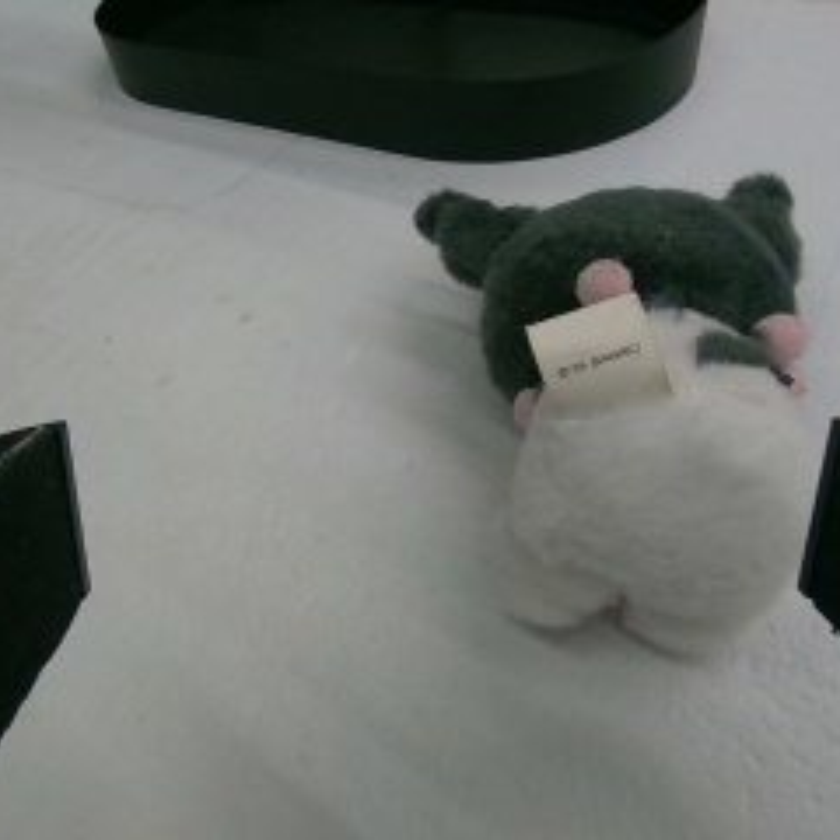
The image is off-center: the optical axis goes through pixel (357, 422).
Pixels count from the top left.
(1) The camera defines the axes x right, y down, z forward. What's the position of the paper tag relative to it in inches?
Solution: (1.4, -0.4, 4.6)
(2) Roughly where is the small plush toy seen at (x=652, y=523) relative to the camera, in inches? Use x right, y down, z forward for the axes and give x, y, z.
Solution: (1.7, 0.6, 4.4)
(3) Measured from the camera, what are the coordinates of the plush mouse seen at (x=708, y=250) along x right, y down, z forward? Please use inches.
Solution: (2.6, -1.3, 5.7)
